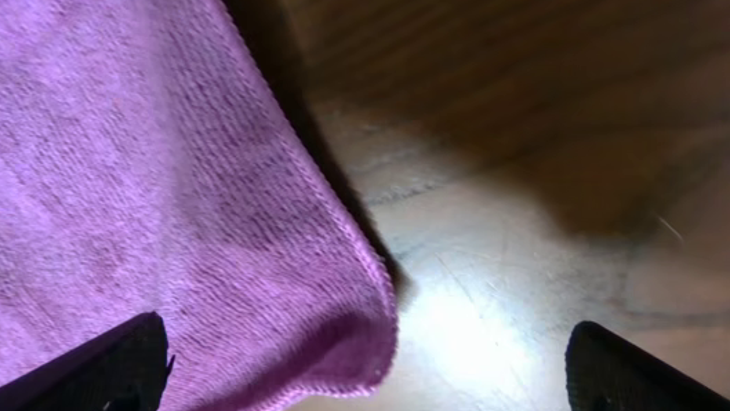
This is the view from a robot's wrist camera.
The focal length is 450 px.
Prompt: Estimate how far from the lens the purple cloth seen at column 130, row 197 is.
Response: ~5.6in.

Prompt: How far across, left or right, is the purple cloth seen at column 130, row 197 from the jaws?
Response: Left: 3.0in.

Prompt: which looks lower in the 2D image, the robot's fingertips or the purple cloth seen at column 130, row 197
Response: The robot's fingertips.

